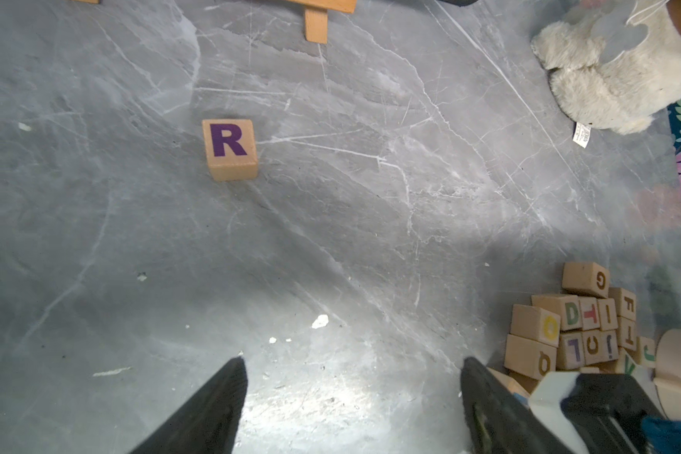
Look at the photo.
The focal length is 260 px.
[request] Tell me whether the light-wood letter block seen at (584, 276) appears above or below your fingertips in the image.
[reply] Above
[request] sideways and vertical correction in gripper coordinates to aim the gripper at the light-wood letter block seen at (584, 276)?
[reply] Right: 9.8 in, down: 3.4 in
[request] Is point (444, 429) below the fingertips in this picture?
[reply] Yes
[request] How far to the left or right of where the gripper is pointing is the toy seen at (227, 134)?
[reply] Left: 3.2 in
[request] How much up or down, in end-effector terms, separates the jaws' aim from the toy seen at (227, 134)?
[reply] Up: 2.4 in
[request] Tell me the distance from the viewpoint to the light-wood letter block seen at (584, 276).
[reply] 11.1 in
